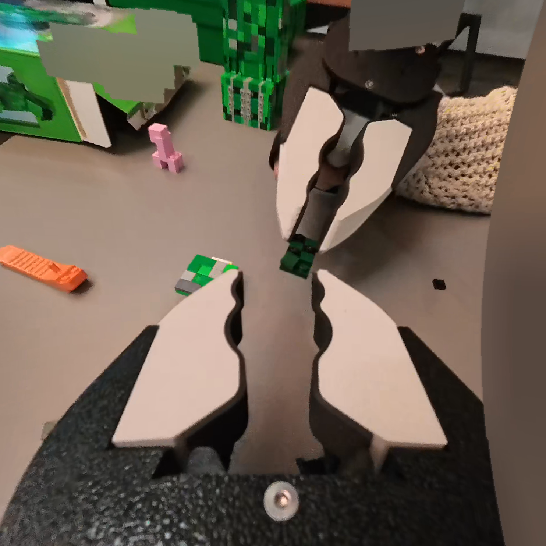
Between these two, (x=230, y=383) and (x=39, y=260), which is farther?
(x=39, y=260)

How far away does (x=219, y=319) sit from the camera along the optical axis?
96 mm

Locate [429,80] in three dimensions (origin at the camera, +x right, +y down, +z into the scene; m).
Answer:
(0.095, -0.116, 0.188)

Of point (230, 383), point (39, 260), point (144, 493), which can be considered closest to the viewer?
point (144, 493)

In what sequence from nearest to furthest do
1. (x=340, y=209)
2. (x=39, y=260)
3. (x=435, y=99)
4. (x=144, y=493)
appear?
(x=144, y=493) < (x=340, y=209) < (x=435, y=99) < (x=39, y=260)

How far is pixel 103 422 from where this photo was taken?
6.4cm

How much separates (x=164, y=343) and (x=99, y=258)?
0.18 metres

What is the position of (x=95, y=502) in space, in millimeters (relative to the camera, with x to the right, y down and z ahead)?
(-31, 41, 50)

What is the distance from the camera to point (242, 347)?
0.19 meters

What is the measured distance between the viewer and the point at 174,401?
0.07m

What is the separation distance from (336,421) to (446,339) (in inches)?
6.78

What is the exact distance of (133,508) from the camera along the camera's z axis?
46 millimetres

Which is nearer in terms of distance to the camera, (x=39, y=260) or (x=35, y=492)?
(x=35, y=492)

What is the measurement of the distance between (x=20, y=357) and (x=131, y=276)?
7.9 cm

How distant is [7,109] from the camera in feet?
1.03

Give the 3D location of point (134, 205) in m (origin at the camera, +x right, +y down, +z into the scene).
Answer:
(-0.124, -0.060, 0.275)

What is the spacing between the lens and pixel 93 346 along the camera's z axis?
180mm

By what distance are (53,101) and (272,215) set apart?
0.24m

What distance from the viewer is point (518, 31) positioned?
10.106ft

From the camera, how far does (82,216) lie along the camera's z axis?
0.848ft

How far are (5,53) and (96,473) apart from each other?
1.251 feet

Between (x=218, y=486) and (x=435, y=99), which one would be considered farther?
(x=435, y=99)

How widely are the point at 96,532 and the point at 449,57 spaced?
13.267 feet
